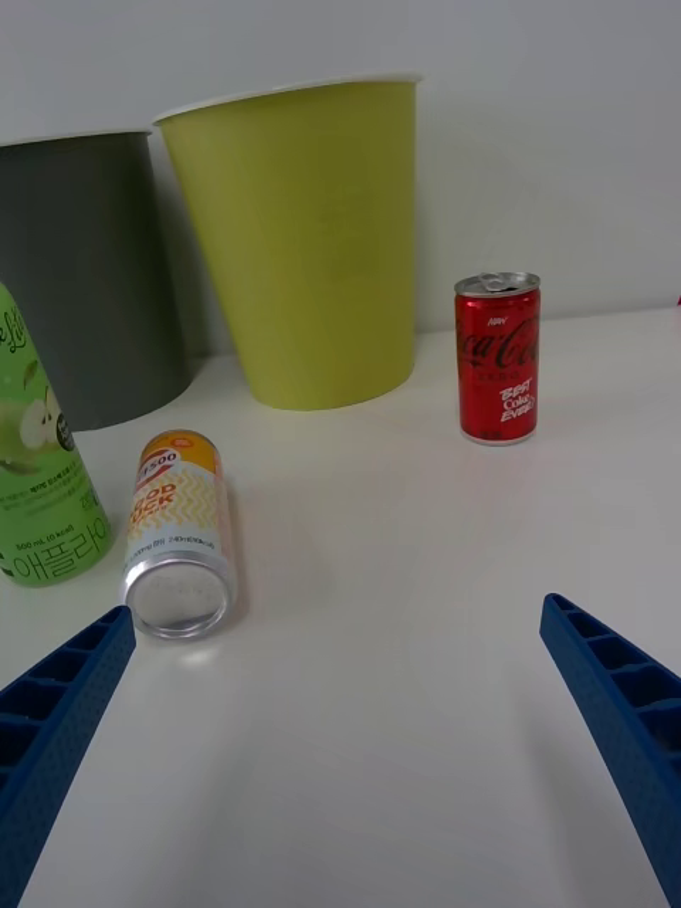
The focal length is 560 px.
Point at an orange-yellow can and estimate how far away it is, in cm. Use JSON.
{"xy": [178, 559], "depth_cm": 24.3}
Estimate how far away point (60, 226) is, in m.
0.418
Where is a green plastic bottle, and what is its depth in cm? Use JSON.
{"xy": [50, 515], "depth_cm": 29.9}
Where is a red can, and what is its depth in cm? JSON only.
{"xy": [497, 329], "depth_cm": 33.6}
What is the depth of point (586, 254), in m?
0.559
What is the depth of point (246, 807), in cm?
19.3
